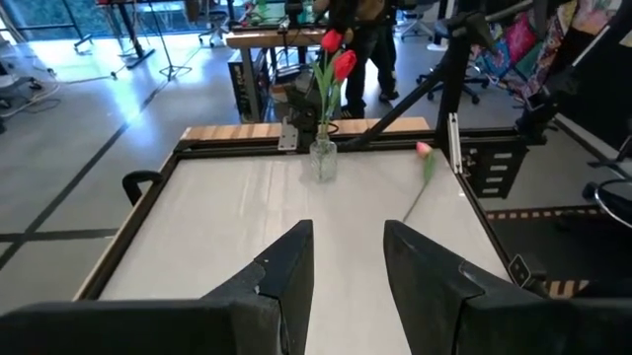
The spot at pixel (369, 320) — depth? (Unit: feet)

I'd estimate 1.6 feet.

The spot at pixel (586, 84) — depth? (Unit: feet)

I'd estimate 7.5 feet.

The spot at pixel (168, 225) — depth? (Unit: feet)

I'd estimate 2.2 feet.

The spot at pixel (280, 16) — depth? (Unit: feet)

I'd estimate 6.9 feet.

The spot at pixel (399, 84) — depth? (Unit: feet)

I'd estimate 10.6 feet.

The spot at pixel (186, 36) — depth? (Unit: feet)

I'd estimate 14.4 feet.

